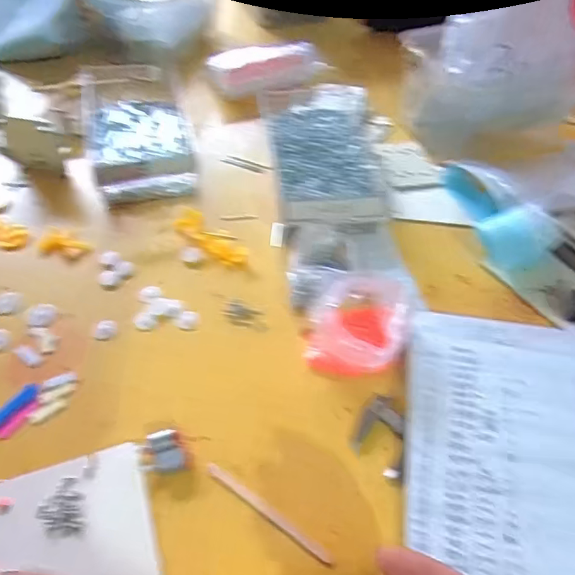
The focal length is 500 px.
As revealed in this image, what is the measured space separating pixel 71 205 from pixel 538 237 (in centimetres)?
56.6

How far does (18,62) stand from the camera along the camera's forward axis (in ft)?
2.705

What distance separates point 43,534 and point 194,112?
24.86 inches

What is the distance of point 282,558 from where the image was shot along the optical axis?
378mm

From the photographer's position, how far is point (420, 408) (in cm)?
44.1

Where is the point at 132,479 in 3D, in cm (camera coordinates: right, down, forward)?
(-12.5, 15.5, 40.3)

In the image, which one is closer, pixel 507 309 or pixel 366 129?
pixel 507 309

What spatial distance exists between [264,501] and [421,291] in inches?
10.94

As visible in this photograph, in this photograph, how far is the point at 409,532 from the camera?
38.5 centimetres

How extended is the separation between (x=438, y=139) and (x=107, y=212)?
1.547ft

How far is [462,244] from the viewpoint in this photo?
0.583 metres

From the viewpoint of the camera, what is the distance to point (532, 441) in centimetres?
42.9

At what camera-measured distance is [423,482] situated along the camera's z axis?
16.06 inches

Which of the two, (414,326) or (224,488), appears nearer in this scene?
(224,488)

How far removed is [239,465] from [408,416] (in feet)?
0.497

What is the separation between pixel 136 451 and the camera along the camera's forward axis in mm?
417

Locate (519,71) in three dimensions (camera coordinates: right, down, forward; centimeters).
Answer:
(29.1, -27.2, 62.8)

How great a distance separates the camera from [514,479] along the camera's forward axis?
411mm

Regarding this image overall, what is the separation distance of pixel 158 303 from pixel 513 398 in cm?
35.9

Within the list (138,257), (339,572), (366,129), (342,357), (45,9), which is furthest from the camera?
(45,9)

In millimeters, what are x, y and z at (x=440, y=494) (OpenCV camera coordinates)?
(124, 167, 403)

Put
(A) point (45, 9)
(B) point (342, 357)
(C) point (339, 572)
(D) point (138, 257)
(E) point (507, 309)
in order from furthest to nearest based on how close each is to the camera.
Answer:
(A) point (45, 9) → (D) point (138, 257) → (E) point (507, 309) → (B) point (342, 357) → (C) point (339, 572)
